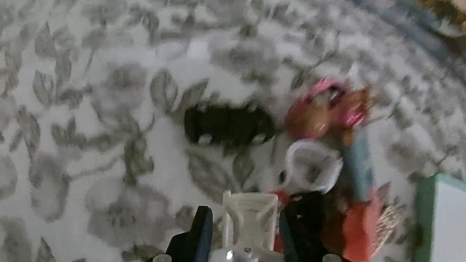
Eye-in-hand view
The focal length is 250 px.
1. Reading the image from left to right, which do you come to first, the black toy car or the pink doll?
the black toy car
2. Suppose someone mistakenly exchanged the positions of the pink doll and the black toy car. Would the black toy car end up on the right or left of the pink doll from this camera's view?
right
